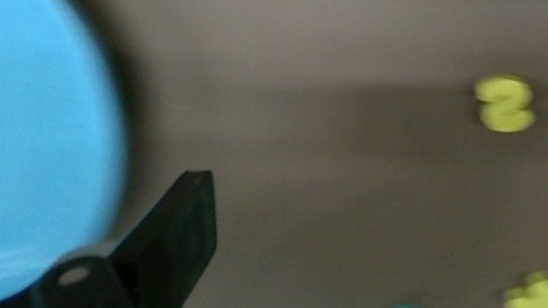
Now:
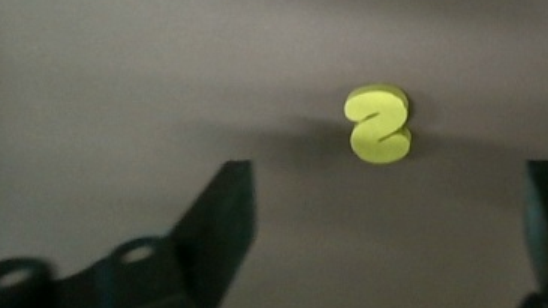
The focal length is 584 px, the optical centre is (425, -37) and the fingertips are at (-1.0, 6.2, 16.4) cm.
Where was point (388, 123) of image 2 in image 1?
[516, 103]
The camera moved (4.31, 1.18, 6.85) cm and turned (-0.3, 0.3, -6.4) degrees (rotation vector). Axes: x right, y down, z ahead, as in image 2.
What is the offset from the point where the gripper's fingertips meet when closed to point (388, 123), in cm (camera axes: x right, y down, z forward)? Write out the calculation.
Same point in image 1: (516, 103)
Lens distortion: small
With the camera's turn undone = (516, 103) rotated by (0.3, -0.3, 6.4) degrees = (497, 109)
Disparity in x = 497 - 388 = 109 px
Pixels from centre = 497 - 425 = 72 px
Depth = (focal length * move right - pixels from centre * move ahead) / disparity = (584 * 4.31 - 72 * 6.85) / 109 = (2517.04 - 493.2) / 109 = 2023.84 / 109 = 18.6 cm
Right of the camera = (x - centre x) * depth / focal length = (388 - 425) * 18.6 / 584 = -1.2 cm
Down from the camera = (y - centre y) * depth / focal length = (123 - (-37)) * 18.6 / 584 = 5.1 cm
From the fingertips = (right, down, depth) - fingertips = (-1.2, 5.1, 18.6) - (-1.0, 6.2, 16.4) = (-0.2, -1.1, 2.2) cm
Would the fingertips close on that exact spot? no
